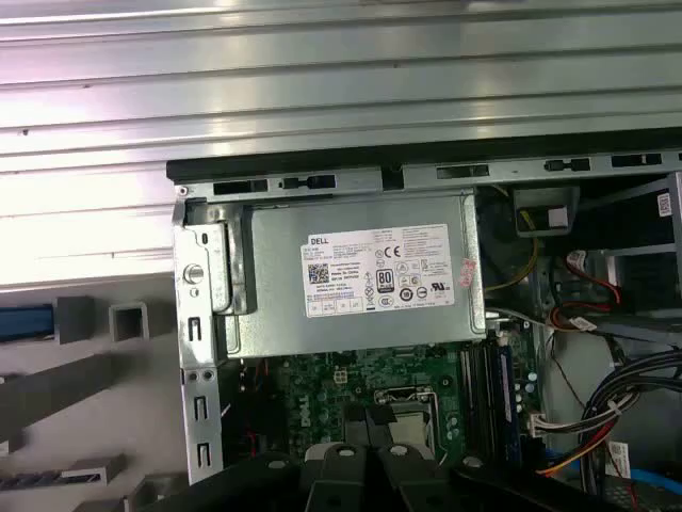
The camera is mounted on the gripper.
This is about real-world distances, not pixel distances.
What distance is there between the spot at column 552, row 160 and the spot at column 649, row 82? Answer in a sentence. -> It's about 279 mm.
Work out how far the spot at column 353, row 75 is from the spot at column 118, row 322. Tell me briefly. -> Roughly 293 mm.
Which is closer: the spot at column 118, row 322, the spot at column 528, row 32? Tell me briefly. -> Going with the spot at column 118, row 322.
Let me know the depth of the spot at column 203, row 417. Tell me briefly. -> Around 202 mm.
